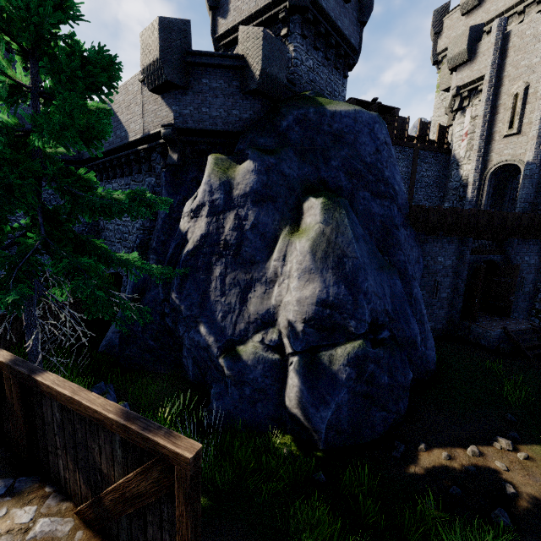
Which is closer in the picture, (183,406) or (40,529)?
(40,529)

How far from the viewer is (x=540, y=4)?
56.5ft

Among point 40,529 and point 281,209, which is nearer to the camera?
point 40,529

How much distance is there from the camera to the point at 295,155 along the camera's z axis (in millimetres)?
9250

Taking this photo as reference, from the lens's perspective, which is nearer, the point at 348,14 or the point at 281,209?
the point at 281,209

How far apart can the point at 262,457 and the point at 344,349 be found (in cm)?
295

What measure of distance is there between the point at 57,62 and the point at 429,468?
40.1ft

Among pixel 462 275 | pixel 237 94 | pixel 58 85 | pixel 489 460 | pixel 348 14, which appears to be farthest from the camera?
pixel 348 14

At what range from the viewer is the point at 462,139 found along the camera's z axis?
58.6 feet

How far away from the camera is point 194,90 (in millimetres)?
9820

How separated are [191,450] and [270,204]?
279 inches

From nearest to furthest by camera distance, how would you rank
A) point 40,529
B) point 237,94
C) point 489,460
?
point 40,529 < point 489,460 < point 237,94

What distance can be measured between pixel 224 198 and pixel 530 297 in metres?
17.0

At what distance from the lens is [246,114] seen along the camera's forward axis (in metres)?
10.1

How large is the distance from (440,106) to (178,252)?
27412 mm

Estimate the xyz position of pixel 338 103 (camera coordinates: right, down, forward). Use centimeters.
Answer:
(275, -674, 1091)

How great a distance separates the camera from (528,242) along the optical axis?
13695 mm

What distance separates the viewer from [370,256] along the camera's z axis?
7922 millimetres

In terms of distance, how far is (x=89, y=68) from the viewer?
5195 millimetres

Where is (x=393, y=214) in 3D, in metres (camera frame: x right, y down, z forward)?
(4.55, -2.08, 10.01)

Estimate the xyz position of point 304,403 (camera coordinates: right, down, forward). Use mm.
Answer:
(813, 3163, 6426)

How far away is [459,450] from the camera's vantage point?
6.13 m

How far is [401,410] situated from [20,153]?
11.0 m
